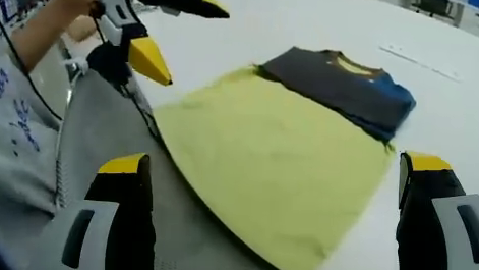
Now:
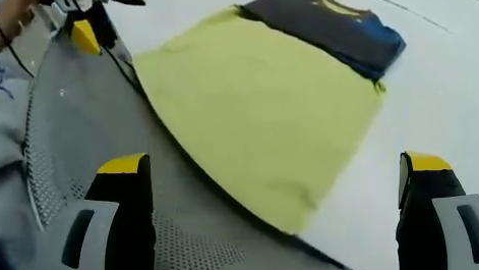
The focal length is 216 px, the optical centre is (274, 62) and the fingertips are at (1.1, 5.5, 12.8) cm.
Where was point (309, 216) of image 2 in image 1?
[320, 264]
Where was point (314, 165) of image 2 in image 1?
[326, 221]
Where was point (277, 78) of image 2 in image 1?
[294, 141]
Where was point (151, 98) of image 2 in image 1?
[173, 154]
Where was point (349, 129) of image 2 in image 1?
[359, 189]
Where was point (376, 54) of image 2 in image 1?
[387, 114]
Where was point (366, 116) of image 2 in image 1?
[376, 176]
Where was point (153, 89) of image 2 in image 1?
[174, 144]
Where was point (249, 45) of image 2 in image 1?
[267, 106]
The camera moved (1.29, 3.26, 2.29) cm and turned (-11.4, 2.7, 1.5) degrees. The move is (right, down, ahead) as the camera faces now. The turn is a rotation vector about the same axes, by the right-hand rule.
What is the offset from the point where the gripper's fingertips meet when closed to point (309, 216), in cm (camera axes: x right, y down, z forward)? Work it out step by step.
Match in image 1: (320, 264)
Lens distortion: too large to triangulate
Depth ≈ 17.1 cm
Right of the camera ≈ 3.4 cm
Down from the camera ≈ 15.1 cm
Offset = (right, down, depth) − fingertips = (3.4, 15.1, 17.1) − (1.1, 5.5, 12.8) = (2.3, 9.6, 4.3) cm
Between the fingers? no
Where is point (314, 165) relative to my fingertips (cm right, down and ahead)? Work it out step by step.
Match in image 1: (326, 221)
Lens distortion: too large to triangulate
Depth ≈ 21.2 cm
Right of the camera ≈ 4.4 cm
Down from the camera ≈ 11.1 cm
Offset = (right, down, depth) − fingertips = (4.4, 11.1, 21.2) − (1.1, 5.5, 12.8) = (3.3, 5.6, 8.4) cm
Between the fingers? no
